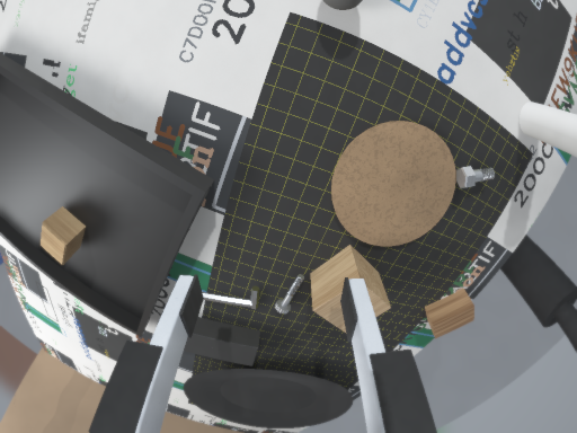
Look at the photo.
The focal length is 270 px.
> Does the hex key located at <236, 300> appear closer to the camera than the coaster located at <393, 183> in this picture?
no
> So how far away from us is the block located at <333, 284> in this picture? A rough figure will do. Tell me briefly.
Approximately 0.20 metres.
> When you look at this photo, can you tell me which of the two, the box located at <223, 342> or the cube located at <62, 235>, is positioned farther away from the camera that took it? Tell me briefly.
The box is farther.
> Point <476, 274> — depth? A rough figure will do. Tell me briefly.
0.23 metres from the camera.
> How far off is the bolt located at <283, 303> from whoever took this picture? A rough figure will do. Tell me briefly.
It's about 0.24 metres away.
> Tell me the distance between the camera and point <550, 103>. A rough figure will do. Tell me briefly.
I'd estimate 0.14 metres.
> From where this photo was taken, how far away is point <221, 88>? A rough figure will do. Tell me briefly.
Close to 0.16 metres.
